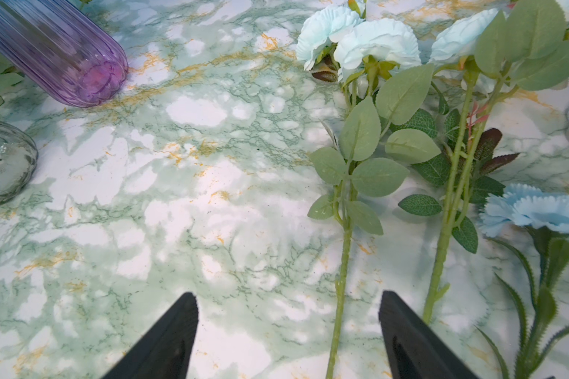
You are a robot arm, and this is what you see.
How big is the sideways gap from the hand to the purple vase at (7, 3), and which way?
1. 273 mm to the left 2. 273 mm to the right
1
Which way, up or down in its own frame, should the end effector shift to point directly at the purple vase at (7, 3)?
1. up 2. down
1
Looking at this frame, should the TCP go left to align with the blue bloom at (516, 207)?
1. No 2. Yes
1
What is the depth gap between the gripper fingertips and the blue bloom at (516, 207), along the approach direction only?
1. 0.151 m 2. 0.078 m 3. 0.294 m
2
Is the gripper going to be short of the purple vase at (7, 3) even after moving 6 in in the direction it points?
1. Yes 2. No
1
